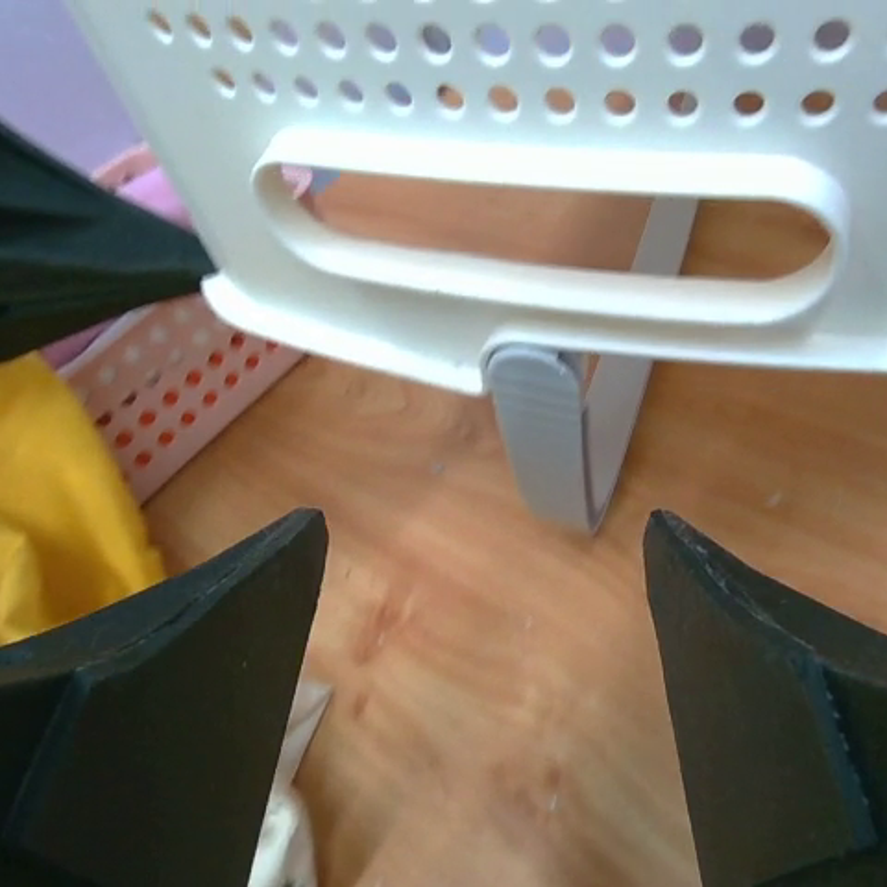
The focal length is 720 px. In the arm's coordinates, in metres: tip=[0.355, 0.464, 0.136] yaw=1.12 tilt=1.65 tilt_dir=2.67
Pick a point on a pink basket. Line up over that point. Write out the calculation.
Pink basket: at (170, 374)
Going straight down, the gripper lands at: (589, 754)
Error right in the picture ~ -0.183 m
Error up in the picture ~ 0.179 m
Picture right, in the arm's axes = (cos(yaw), sin(yaw)) = (cos(1.12), sin(1.12)) = (0.436, 0.900)
Picture up, in the arm's axes = (-sin(yaw), cos(yaw)) = (-0.900, 0.436)
Move = error right * picture right + error up * picture up = -0.183 * (0.436, 0.900) + 0.179 * (-0.900, 0.436) = (-0.241, -0.087) m
Goal = tip + move = (0.355, 0.464) + (-0.241, -0.087) = (0.114, 0.377) m
Distance to move = sqrt((-0.241)**2 + (-0.087)**2) = 0.256 m
Lined up before moving (within 0.02 m)? 0.256 >= 0.02, so no
